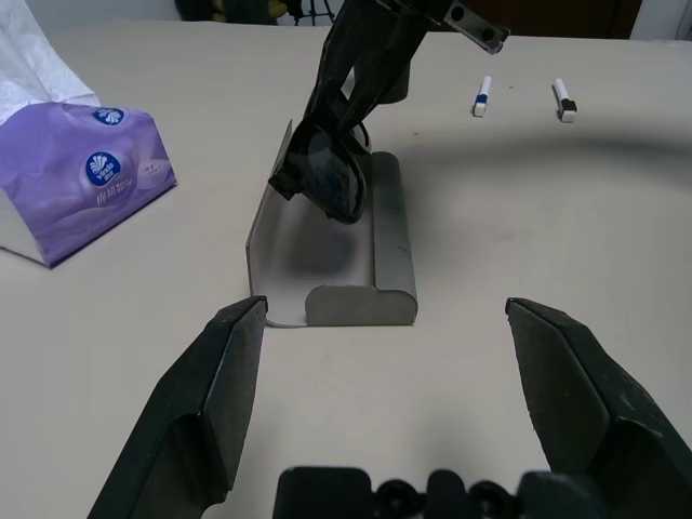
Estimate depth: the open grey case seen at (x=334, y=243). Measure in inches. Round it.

10 inches

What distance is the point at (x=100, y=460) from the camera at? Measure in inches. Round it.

7 inches

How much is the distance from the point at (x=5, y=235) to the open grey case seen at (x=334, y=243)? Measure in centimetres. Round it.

22 centimetres

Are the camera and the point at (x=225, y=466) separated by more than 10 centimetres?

No

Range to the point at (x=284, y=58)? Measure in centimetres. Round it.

65 centimetres

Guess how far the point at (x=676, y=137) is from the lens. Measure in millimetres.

367 millimetres

